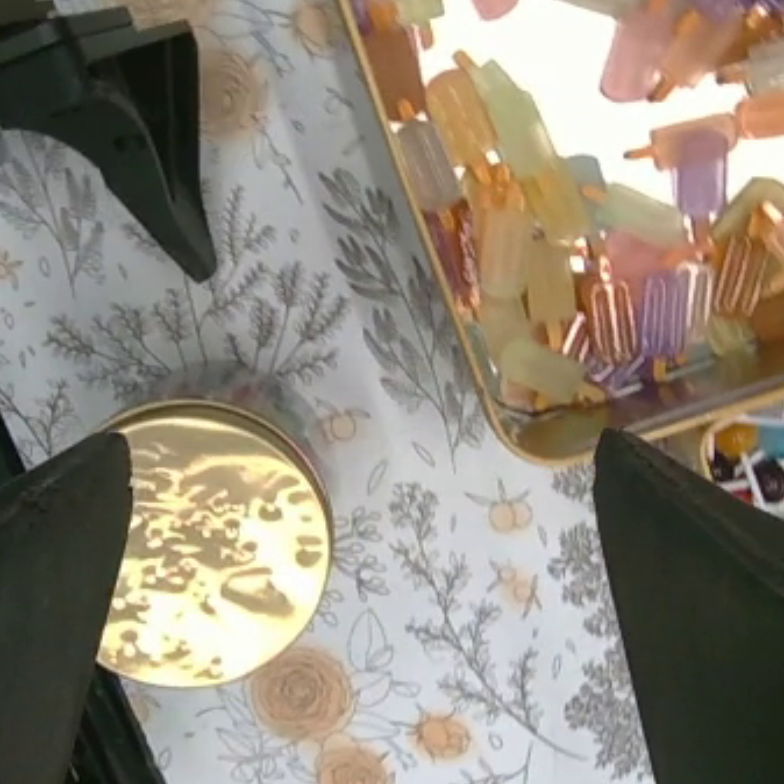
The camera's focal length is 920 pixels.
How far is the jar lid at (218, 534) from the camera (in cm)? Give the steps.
Real size ≈ 8.2 cm
Edges: (211, 685), (225, 406)
Size in the image = √((225 − 211)² + (685 − 406)²) = 279 px
Depth = focal length × real size ÷ size in the image = 920 × 8.2 ÷ 279 = 27.0 cm
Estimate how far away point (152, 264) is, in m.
0.312
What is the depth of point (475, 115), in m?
0.285
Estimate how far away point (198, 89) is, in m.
0.286
